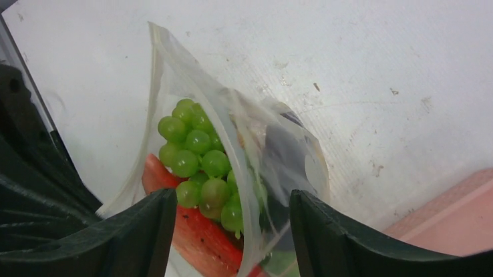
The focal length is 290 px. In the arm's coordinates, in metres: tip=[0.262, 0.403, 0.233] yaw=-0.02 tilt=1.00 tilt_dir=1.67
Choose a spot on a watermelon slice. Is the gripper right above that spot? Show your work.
Watermelon slice: pixel (203, 245)
Going straight down, the gripper lands at: (244, 194)
Error right in the image ≈ -0.038 m
Error up in the image ≈ -0.040 m
Image right, in the arm's axes = (cos(yaw), sin(yaw)) = (cos(-0.02), sin(-0.02)) = (1.000, -0.020)
Image up, in the arm's axes = (-sin(yaw), cos(yaw)) = (0.020, 1.000)
Move = error right * image right + error up * image up = -0.038 * (1.000, -0.020) + (-0.040) * (0.020, 1.000) = (-0.039, -0.039) m
Target = tip + move = (0.262, 0.403) + (-0.039, -0.039) = (0.223, 0.364) m
Length of the move = sqrt((-0.039)^2 + (-0.039)^2) = 0.055 m
Lined up (within 0.02 m)? 0.055 >= 0.02, so no
